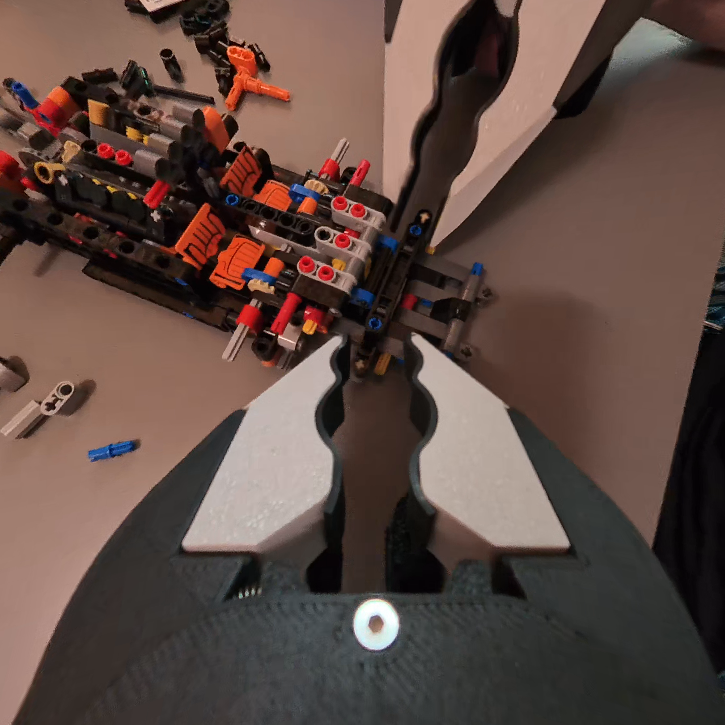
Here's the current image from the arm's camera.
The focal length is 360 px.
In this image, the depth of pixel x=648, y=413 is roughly 16.3 cm.
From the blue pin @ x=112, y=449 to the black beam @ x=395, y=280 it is 13.6 cm.
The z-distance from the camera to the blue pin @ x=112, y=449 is 15.1 cm.
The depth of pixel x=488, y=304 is 17.8 cm.
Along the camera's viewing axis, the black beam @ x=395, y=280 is 15.3 cm out.
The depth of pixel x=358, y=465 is 15.6 cm.
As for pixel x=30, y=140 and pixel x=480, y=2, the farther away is pixel x=30, y=140.
